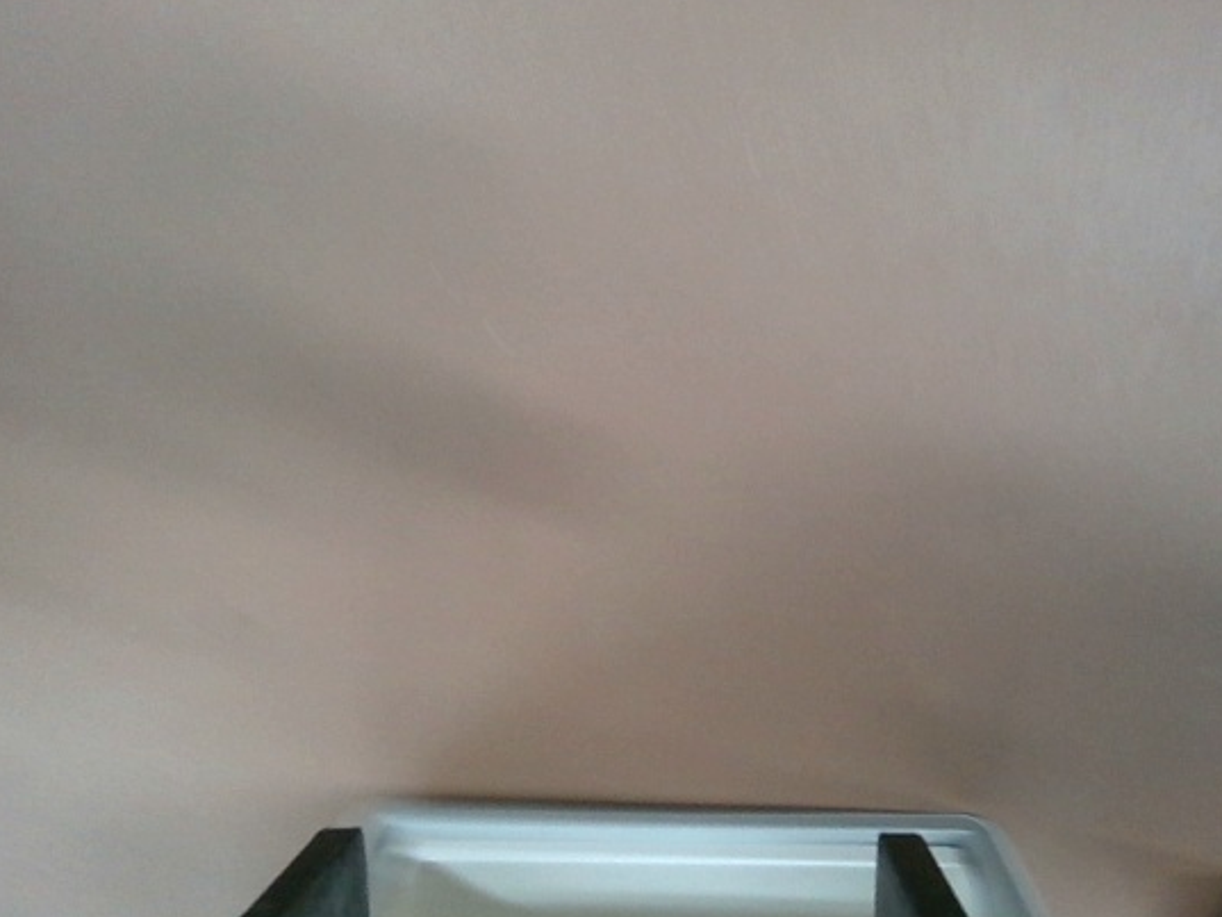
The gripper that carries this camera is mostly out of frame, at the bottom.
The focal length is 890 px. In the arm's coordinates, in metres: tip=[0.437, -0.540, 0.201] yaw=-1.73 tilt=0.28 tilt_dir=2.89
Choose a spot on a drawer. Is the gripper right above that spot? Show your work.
Drawer: pixel (670, 913)
Spot straight below the gripper: (662, 518)
Offset right in the image: about -0.001 m
Offset up in the image: about -0.184 m
Image right, in the arm's axes = (cos(yaw), sin(yaw)) = (cos(-1.73), sin(-1.73)) = (-0.159, -0.987)
Image up, in the arm's axes = (-sin(yaw), cos(yaw)) = (0.987, -0.159)
Move = offset right * image right + offset up * image up = -0.001 * (-0.159, -0.987) + (-0.184) * (0.987, -0.159) = (-0.181, 0.030) m
Goal = tip + move = (0.437, -0.540) + (-0.181, 0.030) = (0.256, -0.510) m
Length of the move = sqrt((-0.181)^2 + 0.030^2) = 0.183 m
Lined up (within 0.02 m)? 0.183 >= 0.02, so no
